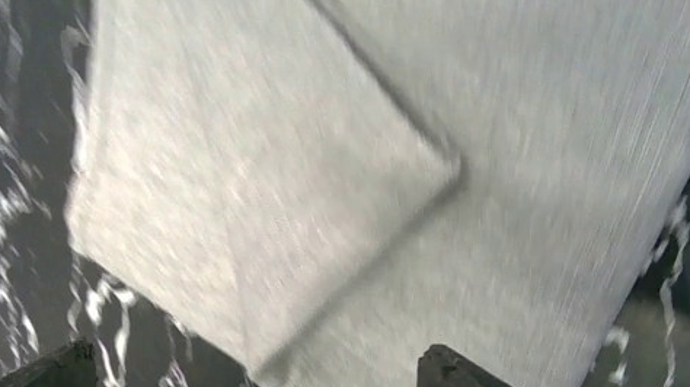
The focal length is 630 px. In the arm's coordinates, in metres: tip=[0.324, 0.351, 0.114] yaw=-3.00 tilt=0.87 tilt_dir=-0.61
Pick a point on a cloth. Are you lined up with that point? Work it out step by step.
Cloth: pixel (553, 40)
Where the gripper would land if lowered vertically: (437, 266)
Offset right in the image: about 0.030 m
Offset up in the image: about 0.073 m
Image right, in the arm's axes = (cos(yaw), sin(yaw)) = (cos(-3.00), sin(-3.00)) = (-0.990, -0.141)
Image up, in the arm's axes = (-sin(yaw), cos(yaw)) = (0.141, -0.990)
Move = offset right * image right + offset up * image up = 0.030 * (-0.990, -0.141) + 0.073 * (0.141, -0.990) = (-0.019, -0.076) m
Goal = tip + move = (0.324, 0.351) + (-0.019, -0.076) = (0.305, 0.275) m
Length of the move = sqrt((-0.019)^2 + (-0.076)^2) = 0.078 m
Lined up (within 0.02 m)? 0.078 >= 0.02, so no
